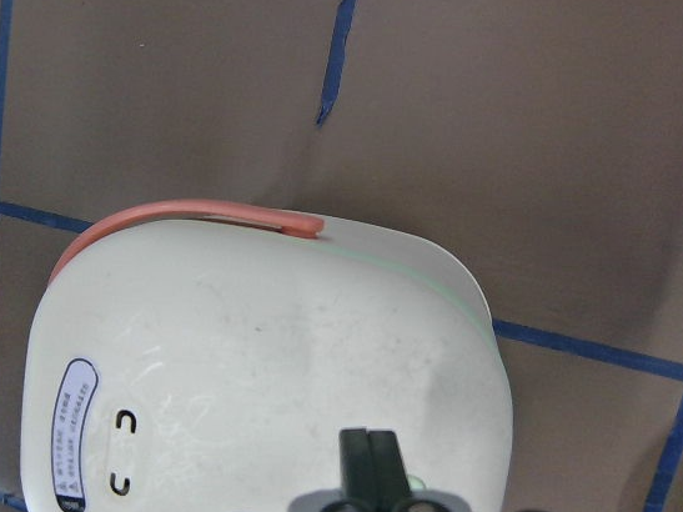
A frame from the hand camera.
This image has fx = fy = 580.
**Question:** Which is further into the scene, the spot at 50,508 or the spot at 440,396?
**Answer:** spot at 50,508

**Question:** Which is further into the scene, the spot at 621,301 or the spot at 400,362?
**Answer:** spot at 621,301

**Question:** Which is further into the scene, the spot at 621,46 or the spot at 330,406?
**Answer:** spot at 621,46

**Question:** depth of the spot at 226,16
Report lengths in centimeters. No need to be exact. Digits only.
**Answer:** 36

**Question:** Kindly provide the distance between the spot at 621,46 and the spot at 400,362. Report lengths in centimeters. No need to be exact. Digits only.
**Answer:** 24

